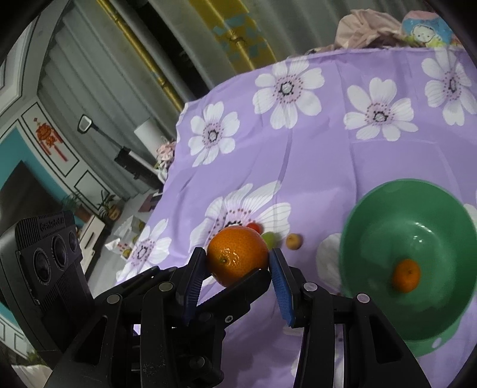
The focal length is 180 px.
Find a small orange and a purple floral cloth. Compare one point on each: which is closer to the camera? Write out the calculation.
Small orange: at (237, 249), depth ≈ 10.7 cm
Purple floral cloth: at (282, 148), depth ≈ 47.7 cm
Comparison: 10.7 < 47.7
Closer to the camera: small orange
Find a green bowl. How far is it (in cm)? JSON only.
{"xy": [386, 226], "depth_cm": 20.2}
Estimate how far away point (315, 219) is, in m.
0.28
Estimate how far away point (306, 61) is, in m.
0.41
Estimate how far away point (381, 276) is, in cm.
17.4
